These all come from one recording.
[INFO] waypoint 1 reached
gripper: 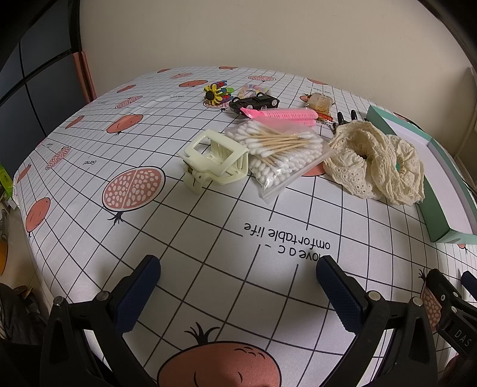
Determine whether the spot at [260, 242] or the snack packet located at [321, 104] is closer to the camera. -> The spot at [260, 242]
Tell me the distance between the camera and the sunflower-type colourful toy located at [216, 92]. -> 0.246 meters
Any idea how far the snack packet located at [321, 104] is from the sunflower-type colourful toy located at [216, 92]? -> 0.163 meters
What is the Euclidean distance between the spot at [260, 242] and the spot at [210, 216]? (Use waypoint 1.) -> 0.042 meters
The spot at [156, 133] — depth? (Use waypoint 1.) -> 0.219 meters
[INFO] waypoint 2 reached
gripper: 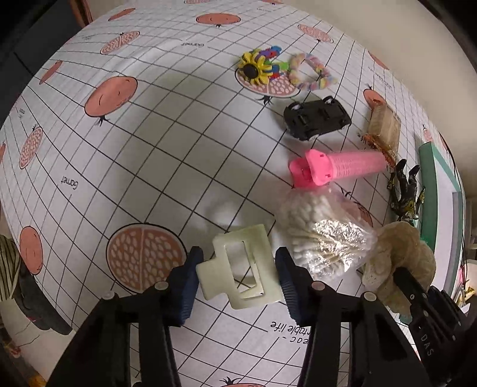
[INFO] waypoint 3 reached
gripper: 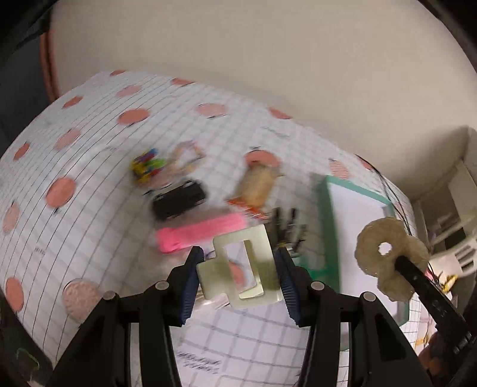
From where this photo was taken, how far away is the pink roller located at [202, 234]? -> 0.219 meters
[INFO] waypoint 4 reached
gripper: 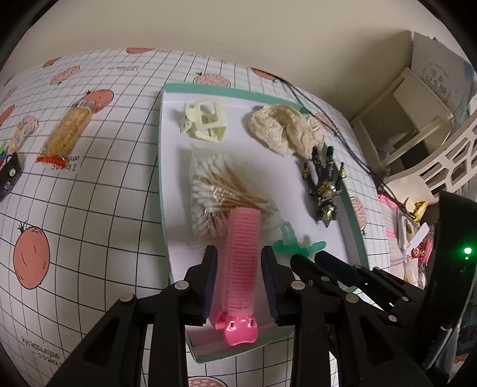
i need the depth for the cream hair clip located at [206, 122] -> 0.182 meters
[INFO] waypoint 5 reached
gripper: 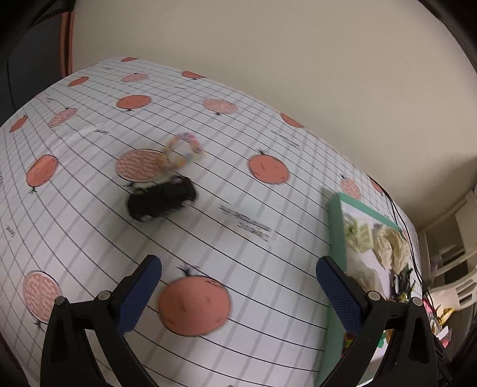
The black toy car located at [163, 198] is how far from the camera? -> 0.171 meters
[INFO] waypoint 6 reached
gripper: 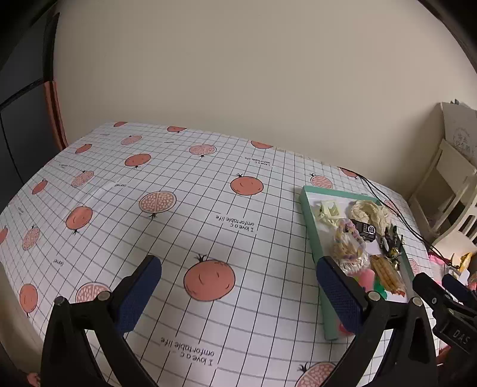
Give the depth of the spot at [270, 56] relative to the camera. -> 0.391 meters
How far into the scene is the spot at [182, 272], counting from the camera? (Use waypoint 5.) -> 0.164 meters
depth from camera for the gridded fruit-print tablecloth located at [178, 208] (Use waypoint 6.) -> 0.318 meters
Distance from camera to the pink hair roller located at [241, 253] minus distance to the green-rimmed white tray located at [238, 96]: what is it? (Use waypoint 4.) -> -0.115 meters
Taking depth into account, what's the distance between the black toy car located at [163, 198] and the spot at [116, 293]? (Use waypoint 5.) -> 0.120 meters
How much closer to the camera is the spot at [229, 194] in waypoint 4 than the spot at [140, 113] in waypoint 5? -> 0.107 meters
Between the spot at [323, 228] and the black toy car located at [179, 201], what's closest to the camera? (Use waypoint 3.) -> The black toy car located at [179, 201]
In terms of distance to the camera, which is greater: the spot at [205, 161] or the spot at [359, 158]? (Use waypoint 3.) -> The spot at [359, 158]
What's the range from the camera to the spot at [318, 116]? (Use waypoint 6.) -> 0.463 meters
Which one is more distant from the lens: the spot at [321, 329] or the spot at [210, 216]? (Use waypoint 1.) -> The spot at [210, 216]
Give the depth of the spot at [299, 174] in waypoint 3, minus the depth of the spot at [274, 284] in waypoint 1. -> 0.229 meters
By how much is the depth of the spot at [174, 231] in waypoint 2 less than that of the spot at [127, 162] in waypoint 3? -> 0.133 meters
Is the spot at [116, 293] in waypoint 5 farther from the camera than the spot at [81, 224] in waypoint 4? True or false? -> False
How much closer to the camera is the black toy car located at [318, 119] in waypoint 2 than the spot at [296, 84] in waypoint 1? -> 0.243 meters
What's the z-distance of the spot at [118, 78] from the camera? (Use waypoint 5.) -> 0.312 meters
